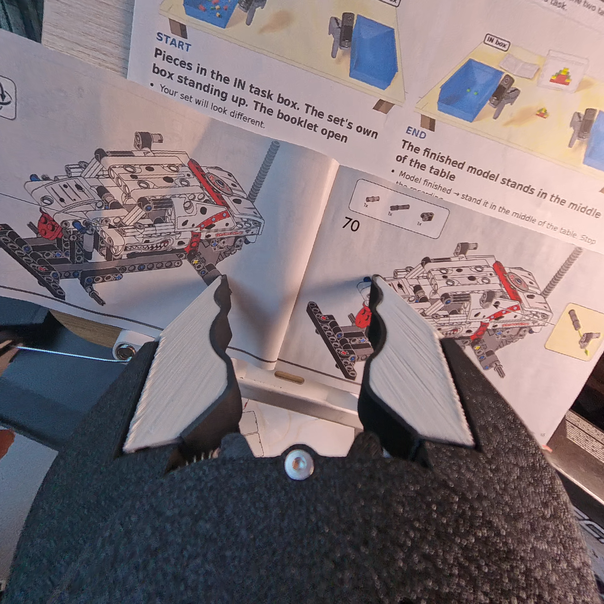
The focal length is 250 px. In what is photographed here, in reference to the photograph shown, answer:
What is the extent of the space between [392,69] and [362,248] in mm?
88

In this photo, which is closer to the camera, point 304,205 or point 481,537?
point 481,537

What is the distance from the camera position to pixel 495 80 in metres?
0.12

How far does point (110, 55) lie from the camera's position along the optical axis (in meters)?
0.13

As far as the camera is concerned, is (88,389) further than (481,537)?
Yes

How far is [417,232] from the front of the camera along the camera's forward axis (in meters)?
0.14

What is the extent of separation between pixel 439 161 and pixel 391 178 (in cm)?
2.6

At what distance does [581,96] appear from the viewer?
124 millimetres

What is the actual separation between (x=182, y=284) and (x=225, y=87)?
0.347 ft

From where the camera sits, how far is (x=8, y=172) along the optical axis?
13.9cm

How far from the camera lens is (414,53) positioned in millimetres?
125

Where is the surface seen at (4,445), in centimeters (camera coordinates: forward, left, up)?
(20.7, 24.4, -11.7)

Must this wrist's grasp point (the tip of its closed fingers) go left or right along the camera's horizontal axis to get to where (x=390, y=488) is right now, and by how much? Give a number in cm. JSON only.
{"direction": "right", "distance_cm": 1.7}

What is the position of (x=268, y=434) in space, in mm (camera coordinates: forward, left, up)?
(280, 37, -147)

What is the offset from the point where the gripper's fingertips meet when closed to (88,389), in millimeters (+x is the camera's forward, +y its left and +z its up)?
(122, 232, -109)

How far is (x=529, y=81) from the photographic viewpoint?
12.5 cm

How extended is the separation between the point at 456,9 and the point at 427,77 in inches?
1.23

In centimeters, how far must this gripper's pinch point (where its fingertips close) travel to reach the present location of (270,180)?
5.6

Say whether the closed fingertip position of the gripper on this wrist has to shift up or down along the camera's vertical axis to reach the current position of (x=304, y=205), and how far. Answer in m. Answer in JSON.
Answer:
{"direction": "up", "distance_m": 0.038}

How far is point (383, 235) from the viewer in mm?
140

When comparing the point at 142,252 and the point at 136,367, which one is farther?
the point at 142,252

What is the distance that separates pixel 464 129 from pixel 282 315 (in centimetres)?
13.7

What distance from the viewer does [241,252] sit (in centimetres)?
14.4

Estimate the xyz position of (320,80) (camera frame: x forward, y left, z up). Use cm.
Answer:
(12.8, -0.9, 11.2)

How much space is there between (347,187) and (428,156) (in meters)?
0.04

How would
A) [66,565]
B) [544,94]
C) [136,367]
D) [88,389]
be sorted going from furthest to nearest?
[88,389]
[544,94]
[136,367]
[66,565]

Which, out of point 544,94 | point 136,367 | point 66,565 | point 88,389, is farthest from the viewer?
point 88,389
